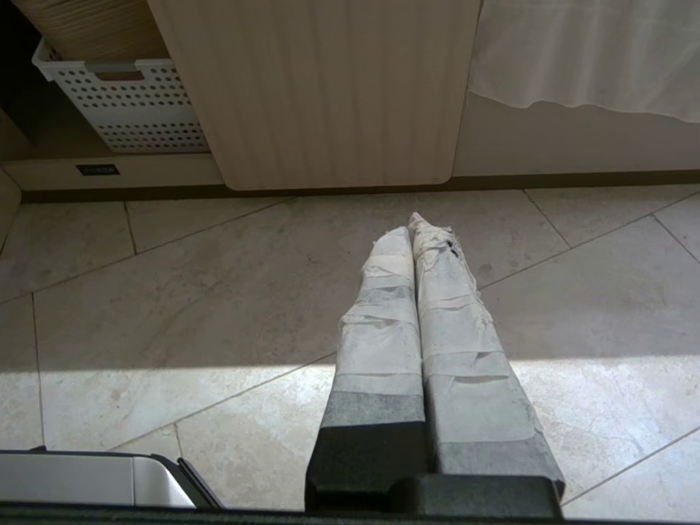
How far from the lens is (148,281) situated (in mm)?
866

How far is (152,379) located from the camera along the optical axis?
766 millimetres

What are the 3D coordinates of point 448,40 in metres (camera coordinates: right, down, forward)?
(0.134, -0.299, 0.629)

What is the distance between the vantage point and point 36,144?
37.27 inches

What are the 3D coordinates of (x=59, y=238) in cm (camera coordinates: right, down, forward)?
(-55.7, -4.5, 92.9)

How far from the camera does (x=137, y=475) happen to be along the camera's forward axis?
449 millimetres

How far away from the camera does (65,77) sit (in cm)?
78.2

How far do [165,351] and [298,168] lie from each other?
0.383m

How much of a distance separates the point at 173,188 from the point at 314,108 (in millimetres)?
373

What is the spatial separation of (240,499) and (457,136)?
0.643 m

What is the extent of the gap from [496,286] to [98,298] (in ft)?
2.289

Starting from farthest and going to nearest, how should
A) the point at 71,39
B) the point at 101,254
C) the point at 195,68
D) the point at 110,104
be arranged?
the point at 101,254
the point at 110,104
the point at 71,39
the point at 195,68

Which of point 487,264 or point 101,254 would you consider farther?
point 101,254

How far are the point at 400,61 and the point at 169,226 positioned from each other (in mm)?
541

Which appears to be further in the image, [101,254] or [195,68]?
[101,254]

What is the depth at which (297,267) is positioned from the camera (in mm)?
859

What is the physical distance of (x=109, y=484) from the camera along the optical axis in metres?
0.445

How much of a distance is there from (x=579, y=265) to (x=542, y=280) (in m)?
0.077

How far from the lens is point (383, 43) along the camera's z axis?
2.088 ft

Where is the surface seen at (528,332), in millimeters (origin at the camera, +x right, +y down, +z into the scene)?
(292, 114, 757)

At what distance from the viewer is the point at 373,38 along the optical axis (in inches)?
24.82

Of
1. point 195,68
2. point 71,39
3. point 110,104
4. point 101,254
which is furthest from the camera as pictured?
point 101,254

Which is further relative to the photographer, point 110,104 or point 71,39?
point 110,104
